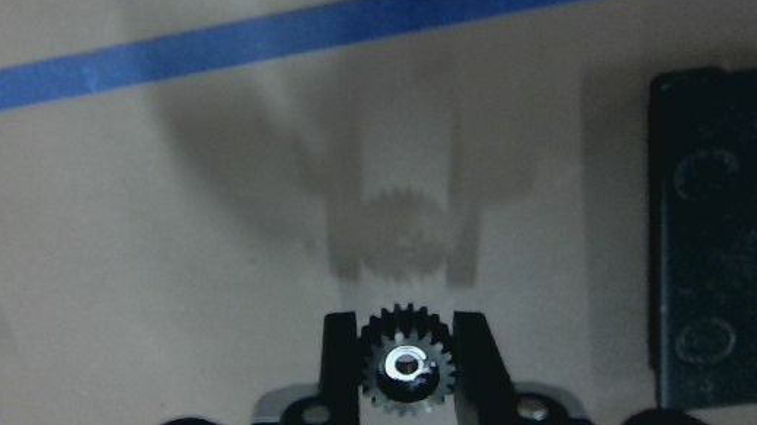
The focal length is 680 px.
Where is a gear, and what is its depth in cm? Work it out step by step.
Position in the image: (408, 365)
Edges: (407, 307), (410, 412)
Apparent size = sqrt((410 - 407)^2 + (412 - 307)^2) = 105 px
True size: about 2.3 cm
Distance = focal length * true size / apparent size = 680 * 2.3 / 105 = 14.9 cm
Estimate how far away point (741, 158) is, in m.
0.143
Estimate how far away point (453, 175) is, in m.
0.159
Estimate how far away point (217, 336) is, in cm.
18.1
